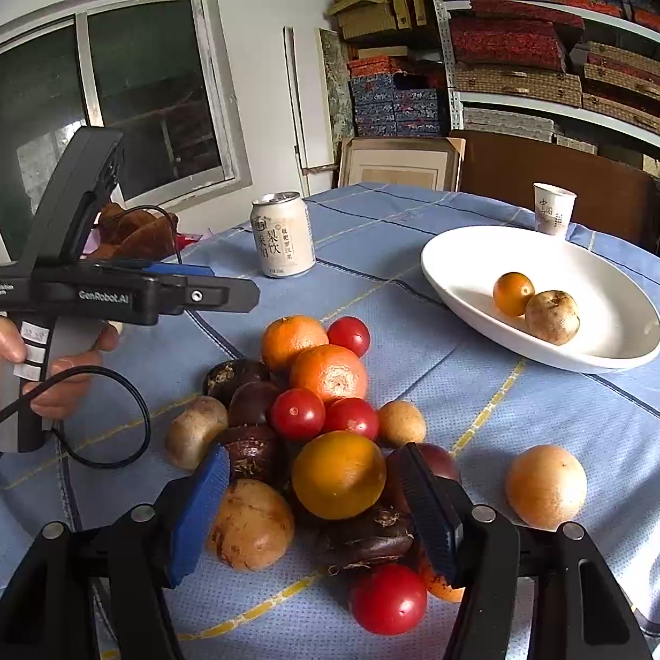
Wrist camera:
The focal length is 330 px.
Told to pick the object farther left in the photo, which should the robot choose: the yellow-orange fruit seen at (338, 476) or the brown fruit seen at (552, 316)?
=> the yellow-orange fruit
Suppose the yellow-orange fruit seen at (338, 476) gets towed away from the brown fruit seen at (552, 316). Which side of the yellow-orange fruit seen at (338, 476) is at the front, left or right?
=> left
